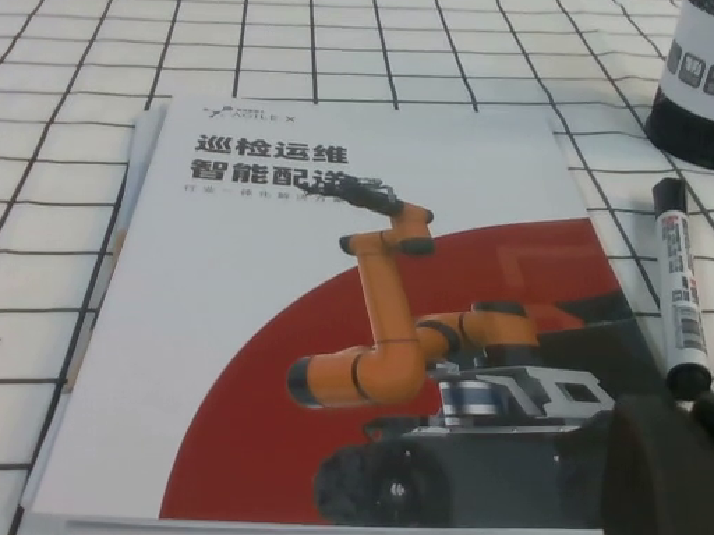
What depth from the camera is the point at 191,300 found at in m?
0.341

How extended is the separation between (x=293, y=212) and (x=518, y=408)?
14.9cm

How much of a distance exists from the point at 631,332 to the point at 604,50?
310mm

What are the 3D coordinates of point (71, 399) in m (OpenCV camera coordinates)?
(-0.099, 0.046, 0.295)

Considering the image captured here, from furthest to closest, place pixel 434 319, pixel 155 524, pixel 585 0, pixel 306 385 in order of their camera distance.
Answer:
pixel 585 0
pixel 434 319
pixel 306 385
pixel 155 524

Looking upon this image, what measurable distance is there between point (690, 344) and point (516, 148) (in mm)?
177

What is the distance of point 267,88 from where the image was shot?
51.7 cm

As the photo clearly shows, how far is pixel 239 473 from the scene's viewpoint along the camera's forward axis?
0.274 meters

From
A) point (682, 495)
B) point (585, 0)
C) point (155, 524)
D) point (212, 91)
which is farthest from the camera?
point (585, 0)

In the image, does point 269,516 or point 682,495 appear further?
point 269,516

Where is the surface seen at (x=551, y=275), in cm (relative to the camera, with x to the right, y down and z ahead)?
(8.5, 0.3, 37.0)

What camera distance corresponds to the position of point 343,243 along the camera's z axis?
1.246ft

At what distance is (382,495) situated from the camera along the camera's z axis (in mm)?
271

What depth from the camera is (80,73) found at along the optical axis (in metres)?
0.522

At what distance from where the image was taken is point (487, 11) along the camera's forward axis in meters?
0.641

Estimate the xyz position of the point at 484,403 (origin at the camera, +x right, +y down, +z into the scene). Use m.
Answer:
(0.046, 0.049, 0.305)

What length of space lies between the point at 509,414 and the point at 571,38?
38.6 cm

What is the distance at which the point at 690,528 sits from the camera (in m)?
0.077

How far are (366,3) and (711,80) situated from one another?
290 mm

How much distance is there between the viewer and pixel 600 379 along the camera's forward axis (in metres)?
0.319

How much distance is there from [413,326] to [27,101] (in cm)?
28.6

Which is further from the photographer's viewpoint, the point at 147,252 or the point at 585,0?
the point at 585,0

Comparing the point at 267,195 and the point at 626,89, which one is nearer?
the point at 267,195
